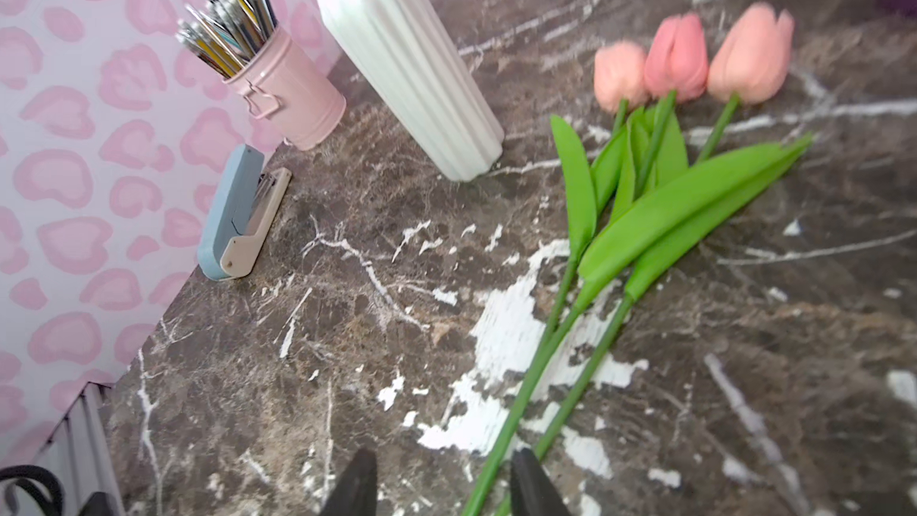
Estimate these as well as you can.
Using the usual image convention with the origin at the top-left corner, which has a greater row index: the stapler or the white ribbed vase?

The stapler.

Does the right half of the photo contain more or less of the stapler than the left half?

Less.

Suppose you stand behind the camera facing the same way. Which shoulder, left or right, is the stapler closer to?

Left.

